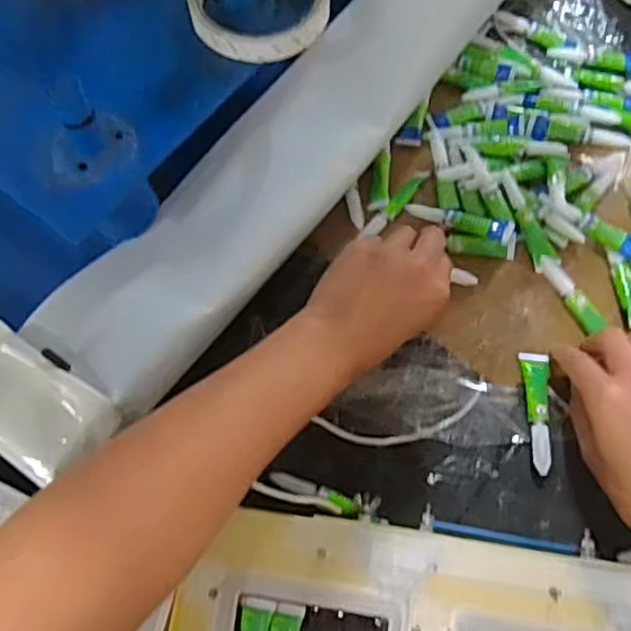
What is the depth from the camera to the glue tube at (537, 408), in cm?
46.0
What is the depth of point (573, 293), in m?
0.483
